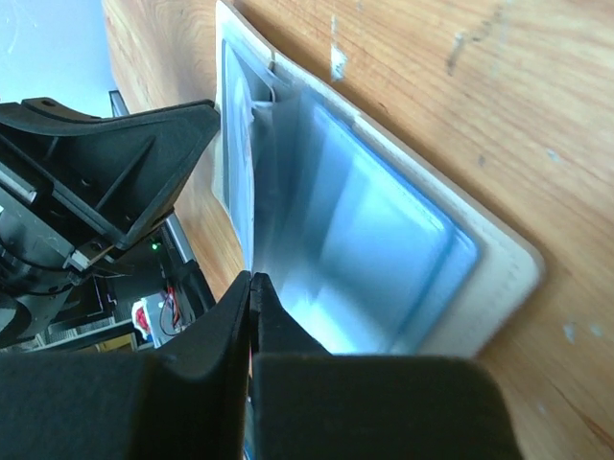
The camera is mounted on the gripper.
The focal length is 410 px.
Question: Is the spot at 606,143 more than 3 centimetres from where the picture was taken?
Answer: Yes.

Question: Compare the depth of the spot at 239,18 and the spot at 448,113. Which is farther?
Answer: The spot at 239,18 is more distant.

Question: Depth estimate for the spot at 554,85, please. In cm, please.
Answer: The depth is 7.4 centimetres.

Question: camera to the spot at 150,263 distance pls
In cm, please.
Answer: It's 39.7 centimetres away.

